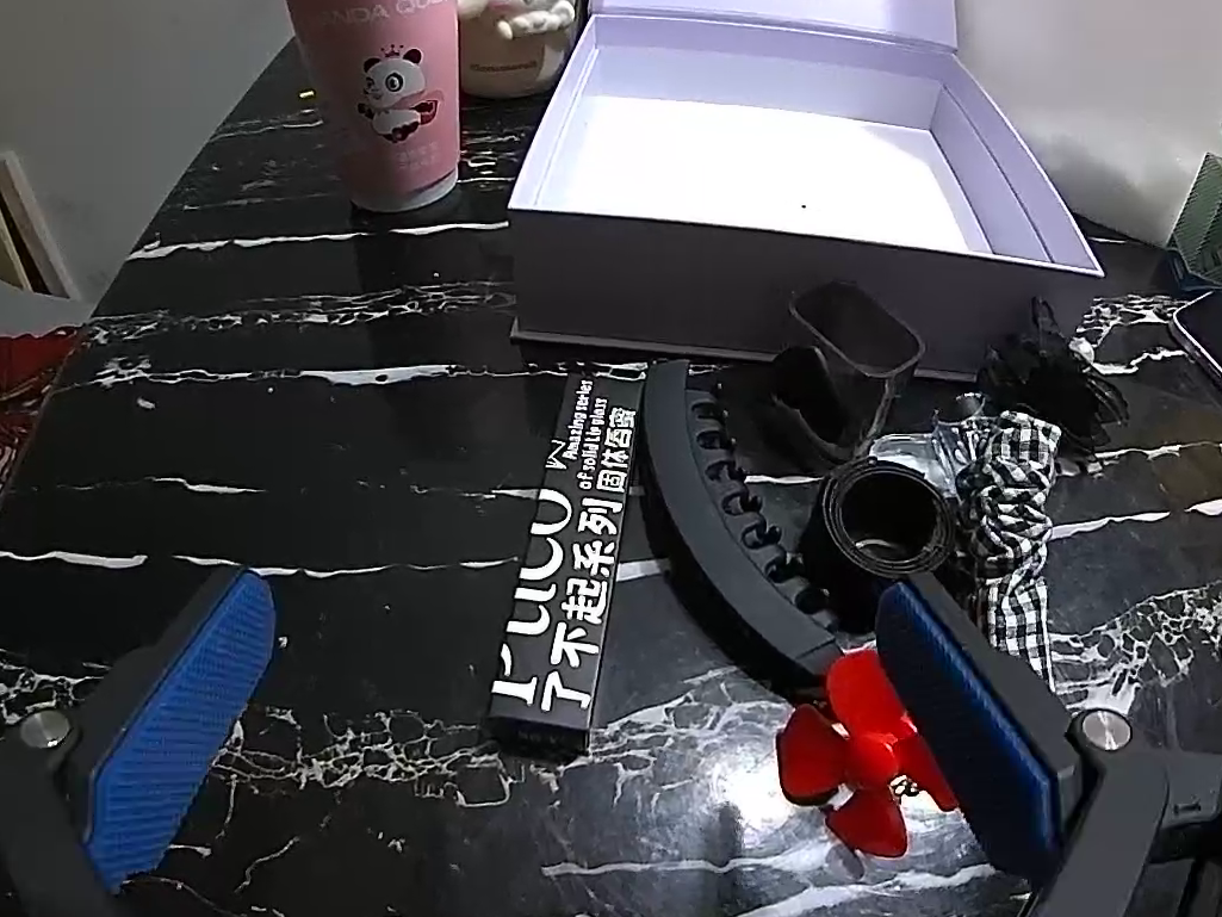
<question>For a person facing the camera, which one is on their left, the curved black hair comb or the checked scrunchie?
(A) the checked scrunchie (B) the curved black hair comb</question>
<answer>(A) the checked scrunchie</answer>
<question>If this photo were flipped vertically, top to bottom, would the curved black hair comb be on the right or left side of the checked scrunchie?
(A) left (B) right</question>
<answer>(A) left</answer>
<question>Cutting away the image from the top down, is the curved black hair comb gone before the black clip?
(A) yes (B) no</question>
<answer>(B) no</answer>
